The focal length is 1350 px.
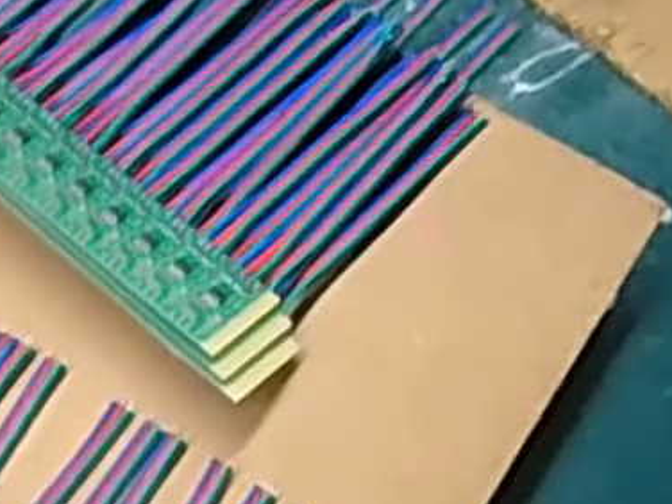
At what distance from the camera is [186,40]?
0.399m

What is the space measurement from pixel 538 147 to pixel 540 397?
7.6cm

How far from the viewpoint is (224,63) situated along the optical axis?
0.404 m

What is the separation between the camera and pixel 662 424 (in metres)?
0.421

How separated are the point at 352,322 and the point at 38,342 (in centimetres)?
8.6

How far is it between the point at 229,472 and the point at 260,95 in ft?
0.369

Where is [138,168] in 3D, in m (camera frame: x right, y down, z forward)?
(-0.056, -0.023, 0.380)

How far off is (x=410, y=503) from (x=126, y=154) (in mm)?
123

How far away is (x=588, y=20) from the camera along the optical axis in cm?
48.1

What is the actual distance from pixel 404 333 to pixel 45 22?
14.0 cm

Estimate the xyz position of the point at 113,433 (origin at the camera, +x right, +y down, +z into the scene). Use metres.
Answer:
(-0.058, 0.047, 0.356)

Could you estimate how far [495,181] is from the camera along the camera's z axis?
402mm

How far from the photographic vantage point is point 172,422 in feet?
1.180

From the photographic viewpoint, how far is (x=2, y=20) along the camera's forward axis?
395mm

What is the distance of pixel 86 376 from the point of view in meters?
0.362

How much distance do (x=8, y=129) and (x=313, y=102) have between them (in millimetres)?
90

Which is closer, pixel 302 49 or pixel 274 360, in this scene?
pixel 274 360

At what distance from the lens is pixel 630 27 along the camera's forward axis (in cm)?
48.0

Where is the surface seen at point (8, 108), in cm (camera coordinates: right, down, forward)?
(-9.3, -4.1, 37.6)
